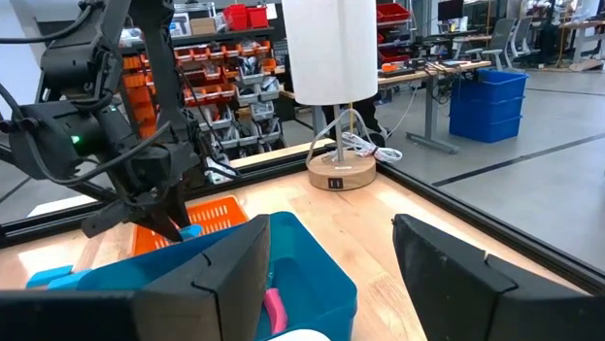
Give me the depth of the surface at 368,330. (Unit: cm)
31.8 cm.
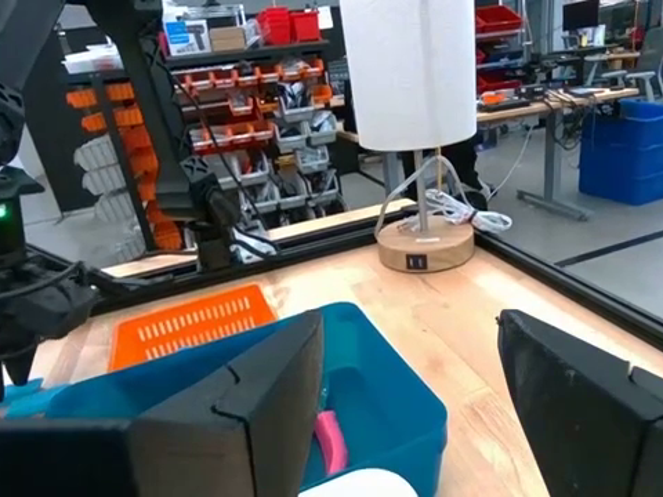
Give me the depth of the surface at 473,337. (Unit: cm)
45.4 cm.
